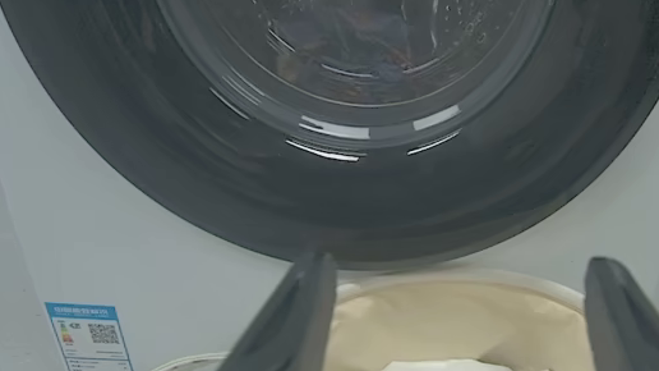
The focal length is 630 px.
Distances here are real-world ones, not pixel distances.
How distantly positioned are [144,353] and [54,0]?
0.374m

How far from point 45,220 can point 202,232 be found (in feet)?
0.449

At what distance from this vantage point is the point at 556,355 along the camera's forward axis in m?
0.576

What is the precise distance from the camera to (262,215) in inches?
21.31

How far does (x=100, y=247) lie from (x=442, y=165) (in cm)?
32.6

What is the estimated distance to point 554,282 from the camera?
0.582m

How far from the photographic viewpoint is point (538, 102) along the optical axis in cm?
47.4

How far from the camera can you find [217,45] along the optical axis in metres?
0.541

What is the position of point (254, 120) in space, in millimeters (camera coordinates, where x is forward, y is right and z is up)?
(542, -58, 51)

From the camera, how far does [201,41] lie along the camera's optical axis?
1.766 ft

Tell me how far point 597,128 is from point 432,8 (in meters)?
0.159

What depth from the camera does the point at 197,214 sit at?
1.803 feet

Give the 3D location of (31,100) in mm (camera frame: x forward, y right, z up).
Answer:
(559, -229, 66)

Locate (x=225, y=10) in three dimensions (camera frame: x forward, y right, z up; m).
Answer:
(0.529, -0.078, 0.136)

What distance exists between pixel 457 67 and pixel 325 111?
0.399 ft

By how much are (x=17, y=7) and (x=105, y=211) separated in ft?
0.639

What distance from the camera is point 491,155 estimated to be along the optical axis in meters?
0.498

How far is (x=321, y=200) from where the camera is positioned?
21.06 inches
